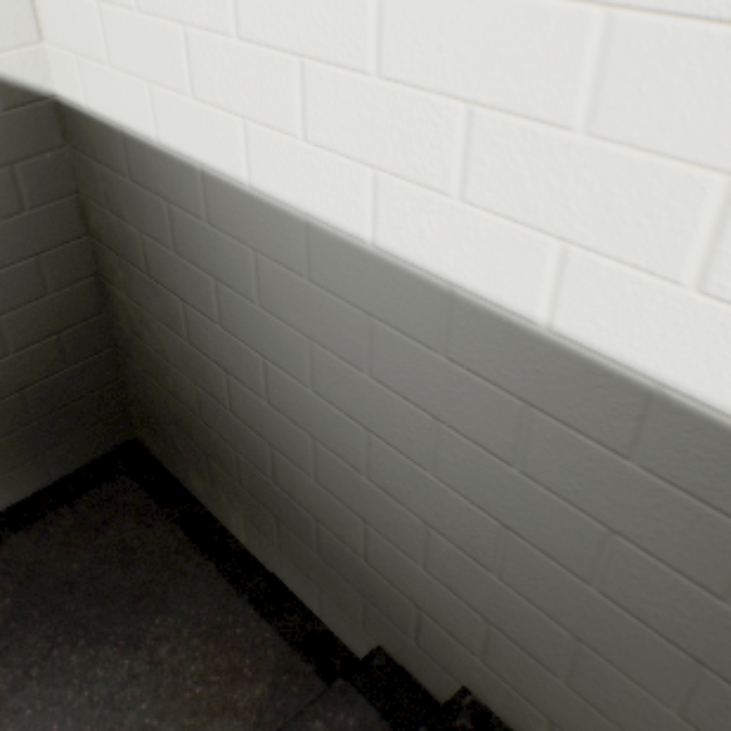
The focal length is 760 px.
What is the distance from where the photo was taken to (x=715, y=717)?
1.44 m

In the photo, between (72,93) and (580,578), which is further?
(72,93)

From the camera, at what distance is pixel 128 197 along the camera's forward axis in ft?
7.35

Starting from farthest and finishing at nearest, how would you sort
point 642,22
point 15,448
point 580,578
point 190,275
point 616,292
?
1. point 15,448
2. point 190,275
3. point 580,578
4. point 616,292
5. point 642,22

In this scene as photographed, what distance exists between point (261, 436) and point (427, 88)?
1.29 meters

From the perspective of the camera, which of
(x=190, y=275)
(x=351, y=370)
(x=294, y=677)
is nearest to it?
(x=351, y=370)

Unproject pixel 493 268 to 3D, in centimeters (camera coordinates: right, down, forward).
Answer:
(21, -17, 134)

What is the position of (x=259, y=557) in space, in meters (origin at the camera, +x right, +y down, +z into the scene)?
(-0.40, 0.70, 2.75)

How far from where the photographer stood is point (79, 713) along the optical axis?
2.26 metres

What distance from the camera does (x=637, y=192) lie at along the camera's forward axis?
1.10 metres

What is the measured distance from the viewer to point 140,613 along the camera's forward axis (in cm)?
255

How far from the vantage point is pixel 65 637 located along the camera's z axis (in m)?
2.46

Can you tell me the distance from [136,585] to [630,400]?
199 centimetres

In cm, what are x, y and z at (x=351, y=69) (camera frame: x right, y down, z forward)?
(-3, -53, 136)

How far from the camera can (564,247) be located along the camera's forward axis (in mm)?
1219

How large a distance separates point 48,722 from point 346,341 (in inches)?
61.6

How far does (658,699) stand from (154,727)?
146 centimetres

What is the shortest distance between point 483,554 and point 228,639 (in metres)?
1.16

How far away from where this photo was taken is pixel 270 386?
2.11 m

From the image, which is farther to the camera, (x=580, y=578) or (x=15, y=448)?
(x=15, y=448)

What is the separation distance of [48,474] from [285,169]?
1.96 metres

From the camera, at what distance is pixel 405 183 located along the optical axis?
1.39 metres

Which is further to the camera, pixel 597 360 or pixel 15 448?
pixel 15 448
